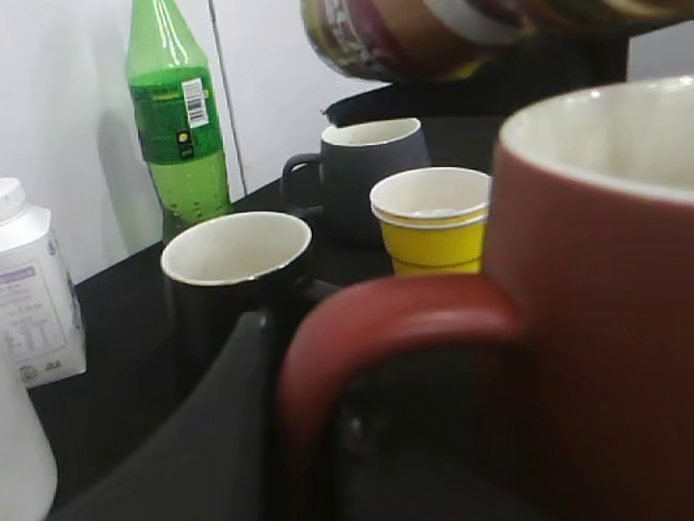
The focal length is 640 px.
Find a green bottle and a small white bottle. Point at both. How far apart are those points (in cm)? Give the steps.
Green bottle: at (172, 103), depth ≈ 44.8 cm
Small white bottle: at (9, 274), depth ≈ 36.3 cm
Gap in the image plane ≈ 13.2 cm
Depth gap = 44.8 - 36.3 = 8.5 cm
Straight-line distance = √(gap in the image plane² + depth gap²) = √(13.2² + 8.5²) = 15.7 cm
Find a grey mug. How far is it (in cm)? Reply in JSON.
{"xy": [367, 170], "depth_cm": 46.5}
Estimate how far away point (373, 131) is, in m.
0.517
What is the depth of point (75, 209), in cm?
50.8
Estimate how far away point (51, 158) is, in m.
0.491
